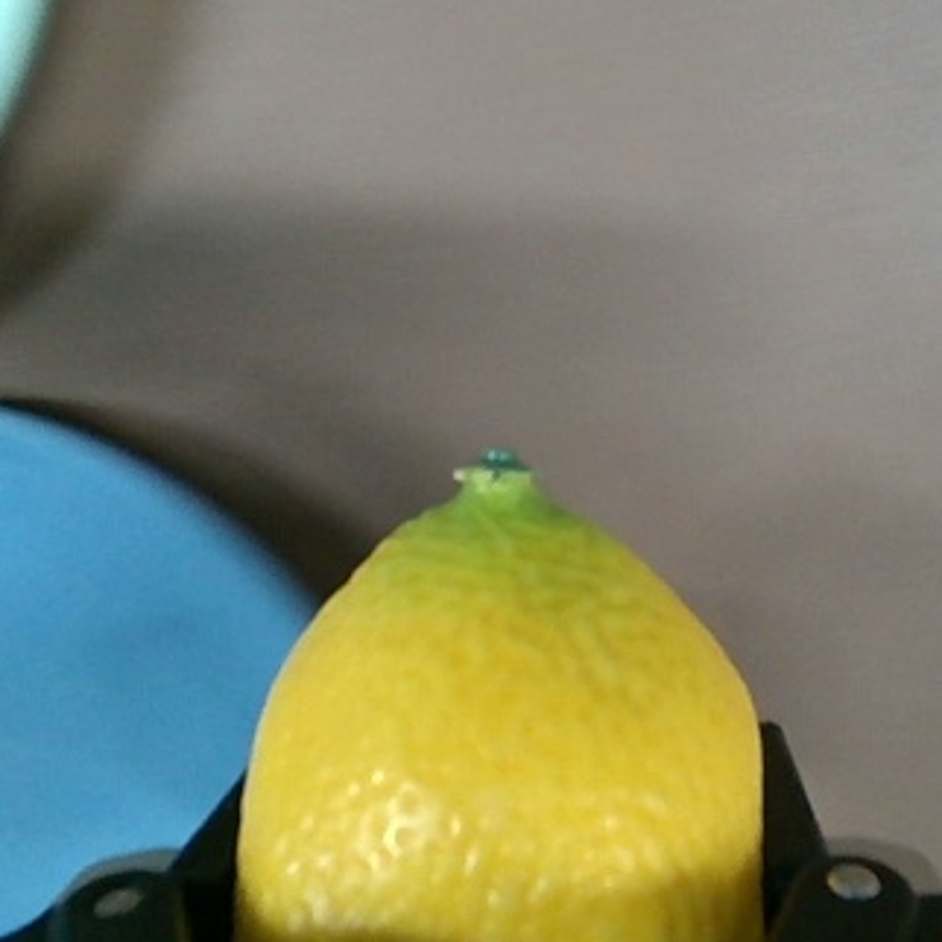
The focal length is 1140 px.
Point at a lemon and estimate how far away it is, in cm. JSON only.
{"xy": [498, 841], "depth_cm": 10.6}
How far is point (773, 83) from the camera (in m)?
0.204
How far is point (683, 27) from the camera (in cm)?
20.5
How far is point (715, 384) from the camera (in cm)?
21.2
